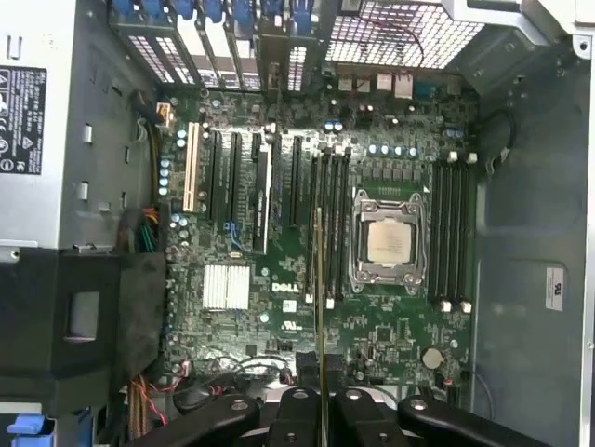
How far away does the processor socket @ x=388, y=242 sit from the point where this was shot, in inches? The processor socket @ x=388, y=242 sits about 14.4 in away.
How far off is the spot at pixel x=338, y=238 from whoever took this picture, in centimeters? 36.8 cm.
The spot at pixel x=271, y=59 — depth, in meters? The spot at pixel x=271, y=59 sits about 0.298 m away.
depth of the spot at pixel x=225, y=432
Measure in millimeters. I'd estimate 96 mm.
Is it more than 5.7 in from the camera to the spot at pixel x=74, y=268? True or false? True
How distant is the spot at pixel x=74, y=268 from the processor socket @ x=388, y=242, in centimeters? Around 26.7 cm.
